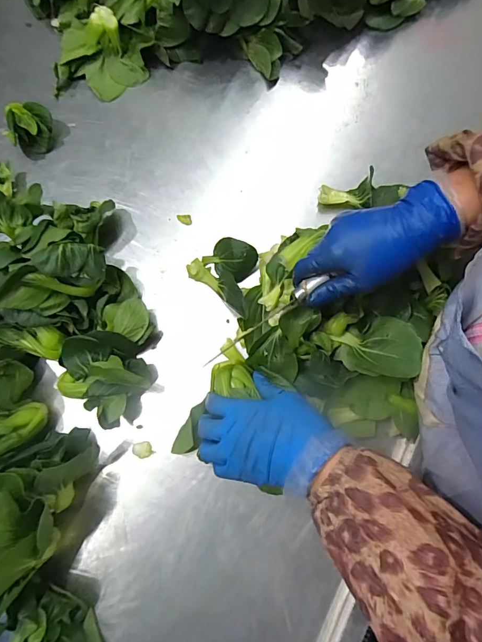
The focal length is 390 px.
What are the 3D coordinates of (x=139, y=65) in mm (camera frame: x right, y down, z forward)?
(-135, -340, 505)

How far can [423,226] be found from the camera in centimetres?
31.8

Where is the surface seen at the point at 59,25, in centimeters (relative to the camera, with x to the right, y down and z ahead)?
(-25.4, -41.5, 53.2)

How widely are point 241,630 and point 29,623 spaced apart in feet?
0.619

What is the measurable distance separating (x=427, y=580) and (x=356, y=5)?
62.7 centimetres

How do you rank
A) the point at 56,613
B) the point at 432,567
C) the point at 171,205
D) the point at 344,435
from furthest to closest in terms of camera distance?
1. the point at 171,205
2. the point at 56,613
3. the point at 344,435
4. the point at 432,567

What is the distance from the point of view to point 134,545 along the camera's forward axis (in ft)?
1.318

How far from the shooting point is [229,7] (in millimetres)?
456

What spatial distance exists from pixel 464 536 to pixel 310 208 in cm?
35.8

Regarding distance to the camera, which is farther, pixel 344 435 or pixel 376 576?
pixel 344 435

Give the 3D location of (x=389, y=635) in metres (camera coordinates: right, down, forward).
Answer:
(0.099, 0.209, 0.267)

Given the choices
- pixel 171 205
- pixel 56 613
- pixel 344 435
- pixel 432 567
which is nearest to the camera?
pixel 432 567

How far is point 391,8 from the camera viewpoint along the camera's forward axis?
0.509m

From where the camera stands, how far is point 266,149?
496mm

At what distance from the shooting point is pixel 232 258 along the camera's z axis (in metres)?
0.440

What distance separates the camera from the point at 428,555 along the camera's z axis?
26.3cm

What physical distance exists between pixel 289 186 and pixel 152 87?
9.42 inches

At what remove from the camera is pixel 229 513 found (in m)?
0.408

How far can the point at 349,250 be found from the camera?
0.331 metres

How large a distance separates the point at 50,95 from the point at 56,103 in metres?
0.018

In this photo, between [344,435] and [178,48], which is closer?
[344,435]

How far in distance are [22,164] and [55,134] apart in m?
0.058

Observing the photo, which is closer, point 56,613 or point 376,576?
point 376,576
